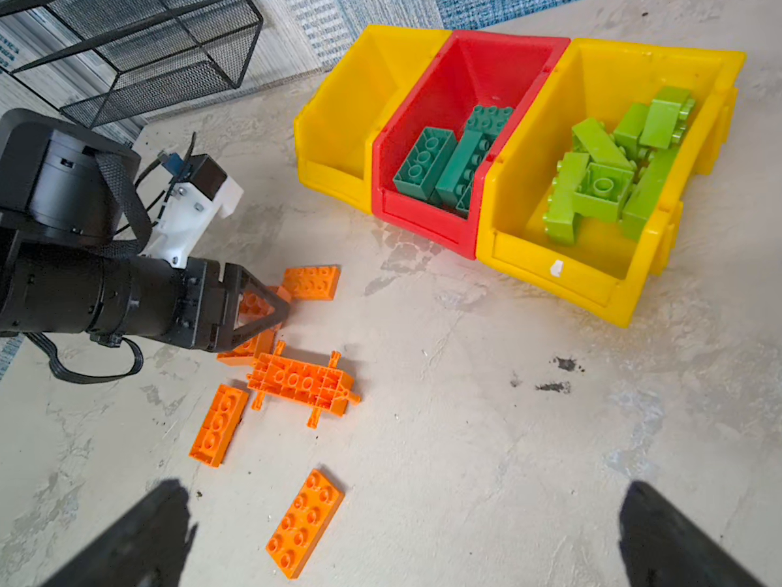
How wide is the yellow bin at (604,76) from the gripper's point of view?
Options: 12.1 cm | 20.6 cm
12.1 cm
Report the longest visible dimension of the yellow bin at (604,76).
Options: 18.2 cm | 39.9 cm | 87.4 cm
18.2 cm
From the camera, how far is the yellow bin at (604,76)?
Options: 75.5 cm | 346.4 cm | 35.3 cm | 161.7 cm
35.3 cm
What's the camera depth reading for the orange brick at (300,529)?
Options: 32.9 cm | 69.2 cm | 305.4 cm | 145.4 cm
32.9 cm
